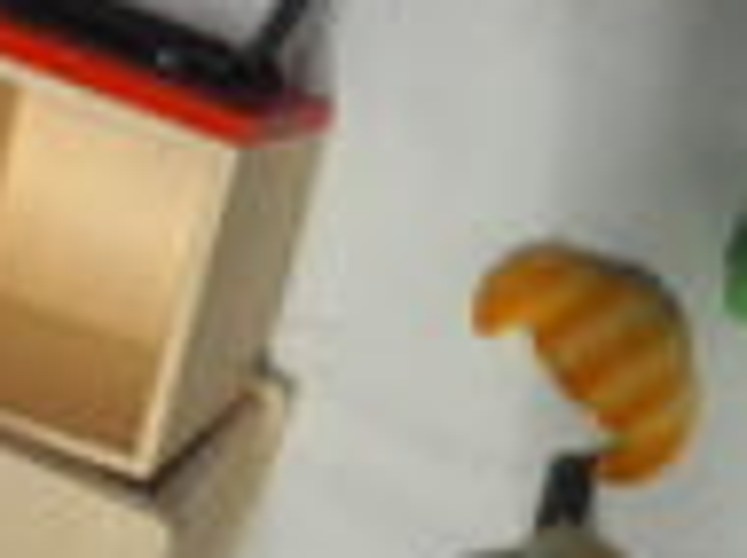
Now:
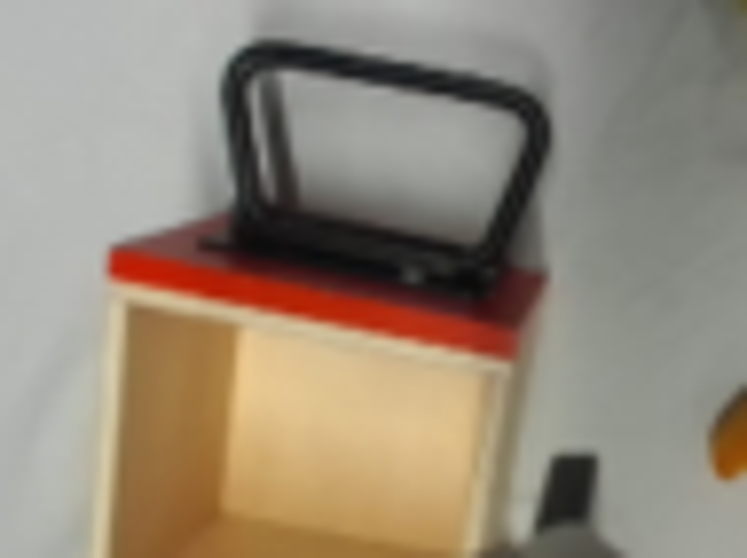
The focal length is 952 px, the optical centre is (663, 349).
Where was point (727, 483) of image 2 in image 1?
[485, 340]
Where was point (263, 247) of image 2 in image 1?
[24, 6]
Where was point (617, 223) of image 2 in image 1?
[405, 64]
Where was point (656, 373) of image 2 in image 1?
[430, 220]
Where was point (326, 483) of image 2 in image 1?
[93, 277]
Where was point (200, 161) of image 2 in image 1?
out of view
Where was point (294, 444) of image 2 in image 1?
[65, 232]
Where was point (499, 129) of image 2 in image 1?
out of view
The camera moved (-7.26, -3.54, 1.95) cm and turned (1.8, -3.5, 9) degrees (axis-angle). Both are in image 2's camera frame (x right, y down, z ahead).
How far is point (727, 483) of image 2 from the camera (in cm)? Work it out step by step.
In image 1: (485, 340)
Lens distortion: small
Without the rotation = (485, 340) rotated by (-1.8, 3.5, -9) degrees = (547, 393)
Parallax in x = 547 − 727 = -180 px
Pixels from centre = 547 − 663 = -116 px
Depth = (focal length × move right − pixels from centre × move ahead) / parallax = (952 × (-7.26) − (-116) × 1.95) / (-180) = (-6911.52 − (-226.2)) / (-180) = -6685.32 / (-180) = 37.1 cm
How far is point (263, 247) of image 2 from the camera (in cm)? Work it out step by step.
In image 1: (24, 6)
Lens distortion: small
Without the rotation = (24, 6) rotated by (-1.8, 3.5, -9) degrees = (70, 146)
Parallax in x = 70 − 263 = -193 px
Pixels from centre = 70 − 663 = -593 px
Depth = (focal length × move right − pixels from centre × move ahead) / parallax = (952 × (-7.26) − (-593) × 1.95) / (-193) = (-6911.52 − (-1156.35)) / (-193) = -5755.17 / (-193) = 29.8 cm
